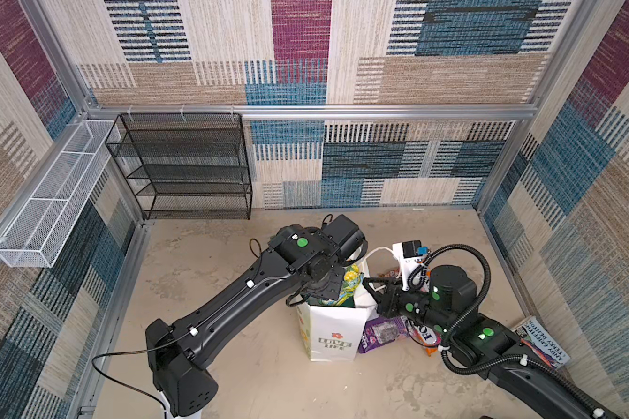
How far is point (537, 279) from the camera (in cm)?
100.8
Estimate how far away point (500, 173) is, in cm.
116.0
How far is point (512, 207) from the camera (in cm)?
111.6
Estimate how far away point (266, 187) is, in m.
1.210
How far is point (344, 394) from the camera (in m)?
0.854
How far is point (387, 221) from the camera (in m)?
1.214
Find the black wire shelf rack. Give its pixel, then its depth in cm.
(187, 165), 113.5 cm
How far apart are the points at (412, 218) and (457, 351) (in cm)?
73.2
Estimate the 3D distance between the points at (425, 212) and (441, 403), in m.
0.646
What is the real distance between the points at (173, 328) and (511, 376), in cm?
47.8
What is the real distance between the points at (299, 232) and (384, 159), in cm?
72.5
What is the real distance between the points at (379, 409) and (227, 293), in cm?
54.3
